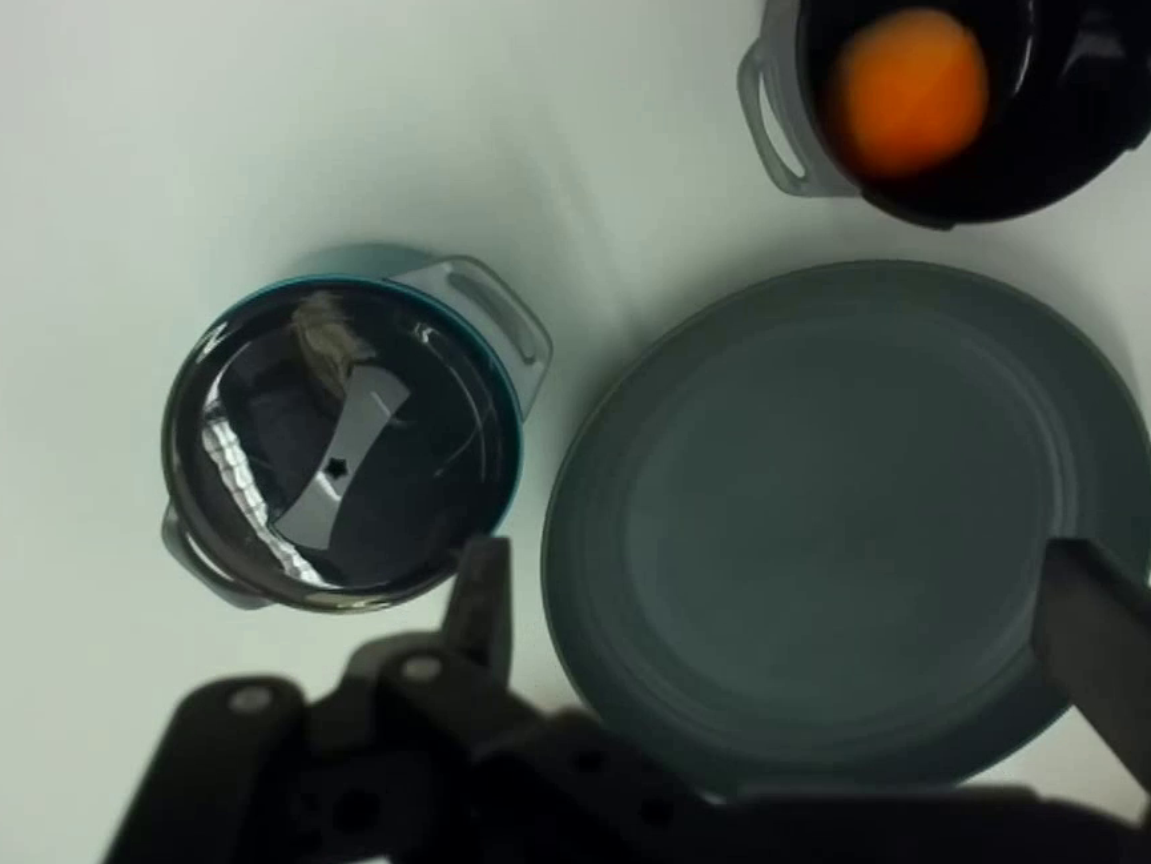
<question>Would a 30 cm slot accommodate the lid widthwise?</question>
<answer>Yep</answer>
<question>How far off is the lid from whoever took this picture? (Unit: cm)</question>
<answer>32.0</answer>
